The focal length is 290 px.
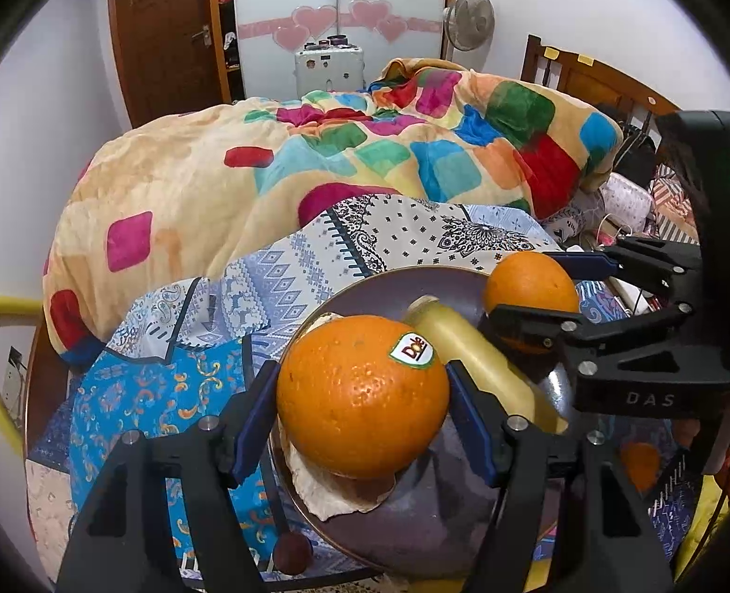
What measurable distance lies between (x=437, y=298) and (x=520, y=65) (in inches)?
66.05

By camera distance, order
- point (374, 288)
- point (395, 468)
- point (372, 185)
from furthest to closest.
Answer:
1. point (372, 185)
2. point (374, 288)
3. point (395, 468)

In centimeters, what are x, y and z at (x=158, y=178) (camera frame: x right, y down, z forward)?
(-35.0, -19.8, 36.7)

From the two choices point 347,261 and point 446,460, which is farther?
point 347,261

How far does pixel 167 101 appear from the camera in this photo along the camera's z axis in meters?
1.483

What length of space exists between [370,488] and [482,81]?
2.468 ft

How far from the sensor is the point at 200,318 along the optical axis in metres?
0.283

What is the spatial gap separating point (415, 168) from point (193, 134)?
1.642 feet

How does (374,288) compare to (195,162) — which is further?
(195,162)

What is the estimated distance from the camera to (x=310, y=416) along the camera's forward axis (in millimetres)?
86

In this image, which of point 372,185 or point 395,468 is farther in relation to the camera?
point 372,185

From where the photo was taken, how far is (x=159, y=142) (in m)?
0.421

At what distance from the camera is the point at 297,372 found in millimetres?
94

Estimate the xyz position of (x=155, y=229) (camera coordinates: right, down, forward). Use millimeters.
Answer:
(-285, -90, 311)

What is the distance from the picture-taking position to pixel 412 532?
4.14 inches

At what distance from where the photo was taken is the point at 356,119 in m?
0.618

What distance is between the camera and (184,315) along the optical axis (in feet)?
0.900

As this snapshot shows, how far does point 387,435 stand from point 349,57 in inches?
63.15

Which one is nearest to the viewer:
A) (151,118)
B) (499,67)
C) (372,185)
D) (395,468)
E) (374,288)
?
(395,468)

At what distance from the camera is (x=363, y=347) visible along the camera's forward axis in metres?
0.094

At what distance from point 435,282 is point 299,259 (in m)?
0.160

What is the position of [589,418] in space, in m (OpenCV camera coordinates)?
(0.137, 0.076, 0.126)

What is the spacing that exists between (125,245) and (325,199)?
298 mm
